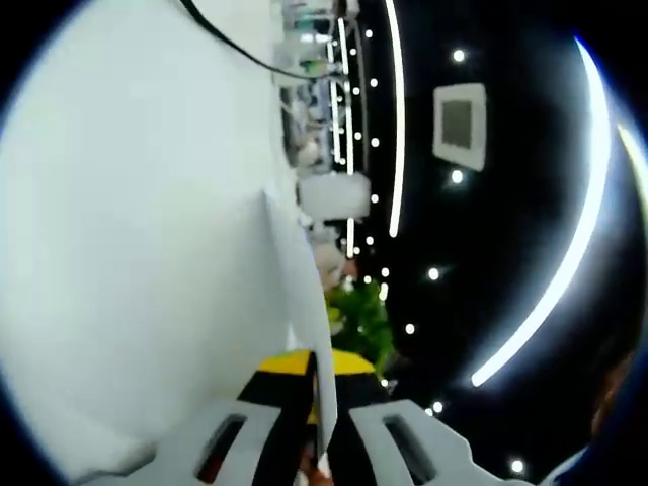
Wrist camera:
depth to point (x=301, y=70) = 0.33 m
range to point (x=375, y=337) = 0.57 m
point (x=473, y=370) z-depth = 2.18 m
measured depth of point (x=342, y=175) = 5.12 m
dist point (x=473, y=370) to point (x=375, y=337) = 2.95 m
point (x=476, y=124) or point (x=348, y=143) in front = Point (x=476, y=124)
